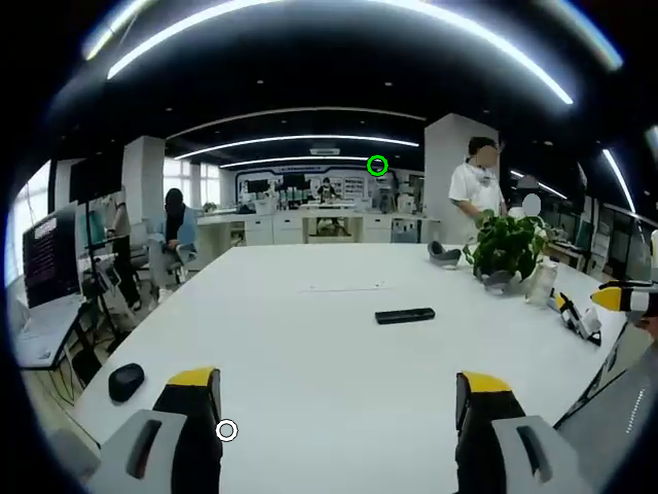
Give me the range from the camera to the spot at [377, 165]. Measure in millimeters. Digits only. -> 4008
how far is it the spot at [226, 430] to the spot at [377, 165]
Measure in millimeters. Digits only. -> 4476
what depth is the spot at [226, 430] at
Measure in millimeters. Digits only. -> 195
